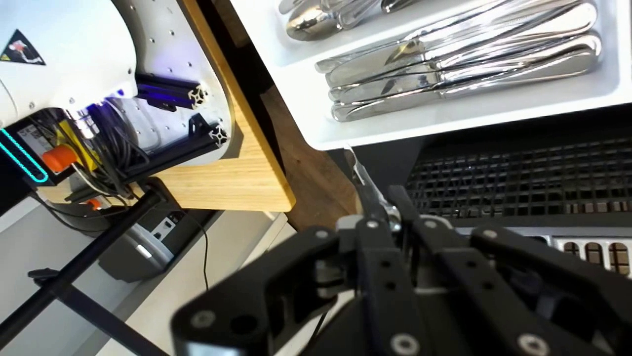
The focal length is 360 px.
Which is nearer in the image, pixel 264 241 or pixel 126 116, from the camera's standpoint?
pixel 126 116

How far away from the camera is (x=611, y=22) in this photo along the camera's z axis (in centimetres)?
24.3

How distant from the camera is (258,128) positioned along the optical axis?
50.8cm

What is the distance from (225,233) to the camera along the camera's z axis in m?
1.75

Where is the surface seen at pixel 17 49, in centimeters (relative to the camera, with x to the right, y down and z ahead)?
(-29.6, -12.7, 35.5)

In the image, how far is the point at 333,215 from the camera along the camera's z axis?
6.014ft

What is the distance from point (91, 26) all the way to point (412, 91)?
35.7 centimetres

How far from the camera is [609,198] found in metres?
0.24

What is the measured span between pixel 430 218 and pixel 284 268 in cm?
6.1

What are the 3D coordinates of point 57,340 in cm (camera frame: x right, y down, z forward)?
(-108.3, 67.0, 150.3)

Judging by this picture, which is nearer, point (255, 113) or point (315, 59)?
point (315, 59)

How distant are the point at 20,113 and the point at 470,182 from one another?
1.502 ft

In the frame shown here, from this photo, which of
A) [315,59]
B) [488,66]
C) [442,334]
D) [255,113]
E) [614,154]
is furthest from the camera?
[255,113]

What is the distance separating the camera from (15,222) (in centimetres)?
155.3

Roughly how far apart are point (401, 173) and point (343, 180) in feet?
3.93

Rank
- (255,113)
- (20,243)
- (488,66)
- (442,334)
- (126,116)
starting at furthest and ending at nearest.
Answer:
(20,243) → (126,116) → (255,113) → (488,66) → (442,334)

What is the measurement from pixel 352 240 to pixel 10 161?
0.79 m

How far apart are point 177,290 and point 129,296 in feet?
1.36

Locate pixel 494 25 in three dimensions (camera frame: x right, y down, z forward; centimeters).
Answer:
(14.0, -12.2, 28.8)

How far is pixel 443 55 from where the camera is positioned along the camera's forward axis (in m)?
0.32

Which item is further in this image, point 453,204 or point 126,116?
point 126,116

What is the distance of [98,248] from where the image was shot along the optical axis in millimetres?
646

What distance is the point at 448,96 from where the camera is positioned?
33.7 centimetres
